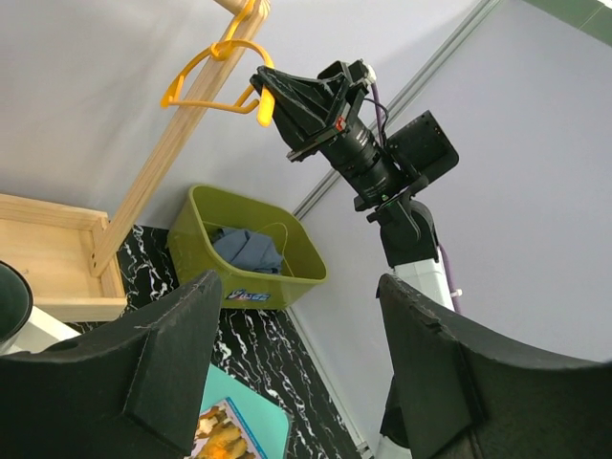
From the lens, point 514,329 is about 30.7 inches away.
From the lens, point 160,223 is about 37.2 inches away.
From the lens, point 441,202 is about 36.0 inches away.
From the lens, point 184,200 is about 36.4 inches away.
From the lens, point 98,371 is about 2.5 inches away.
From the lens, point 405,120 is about 39.5 inches away.
